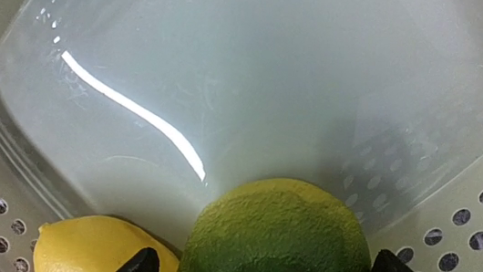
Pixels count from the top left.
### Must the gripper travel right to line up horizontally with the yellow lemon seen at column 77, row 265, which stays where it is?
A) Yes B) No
B

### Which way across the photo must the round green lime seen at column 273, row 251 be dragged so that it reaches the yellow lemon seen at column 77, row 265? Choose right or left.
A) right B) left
B

